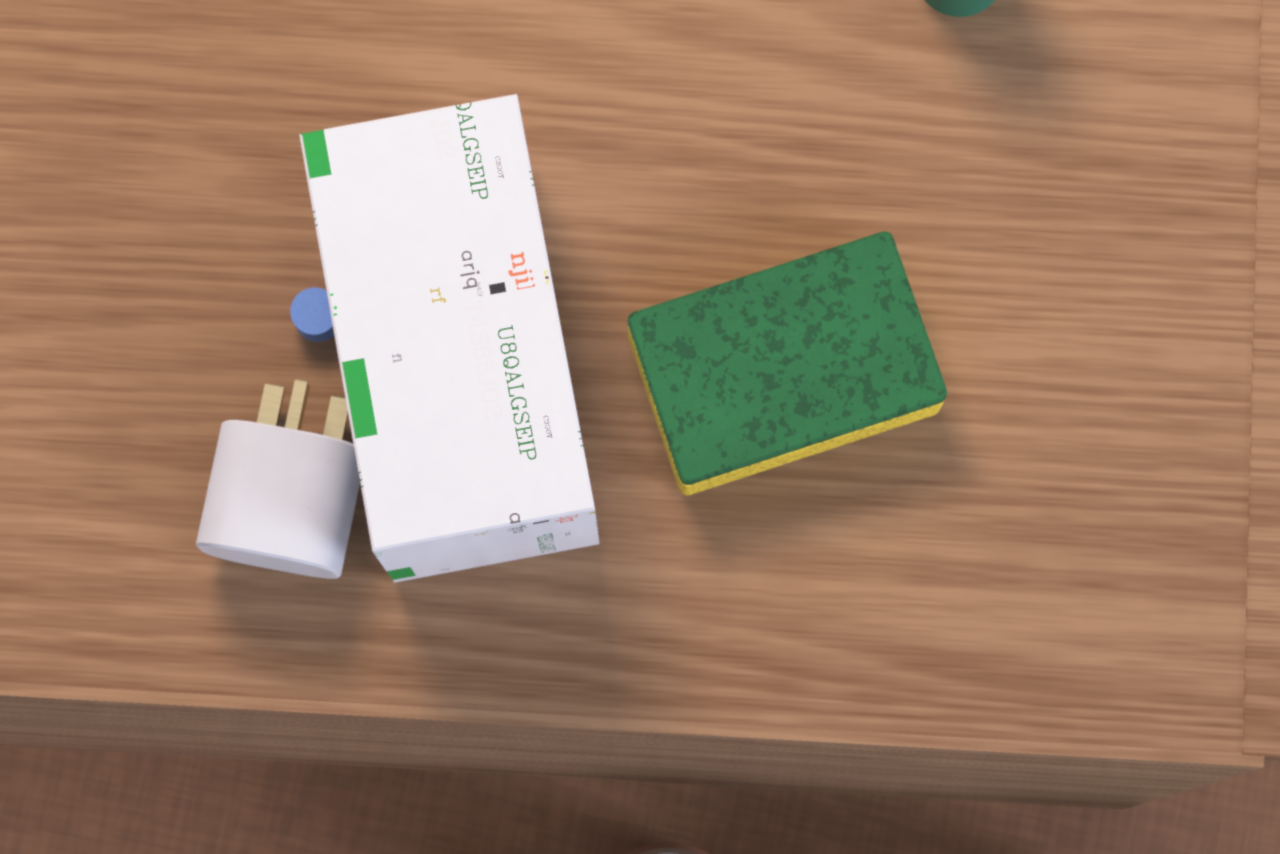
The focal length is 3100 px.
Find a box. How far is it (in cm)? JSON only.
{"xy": [449, 339], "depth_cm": 94.1}
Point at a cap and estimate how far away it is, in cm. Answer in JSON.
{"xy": [312, 315], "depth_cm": 101.3}
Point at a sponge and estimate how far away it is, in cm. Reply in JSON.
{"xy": [786, 362], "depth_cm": 99.3}
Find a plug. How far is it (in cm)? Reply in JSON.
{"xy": [282, 489], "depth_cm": 97.5}
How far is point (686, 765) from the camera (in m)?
1.169
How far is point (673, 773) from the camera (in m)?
1.226
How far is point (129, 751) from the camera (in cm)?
129.4
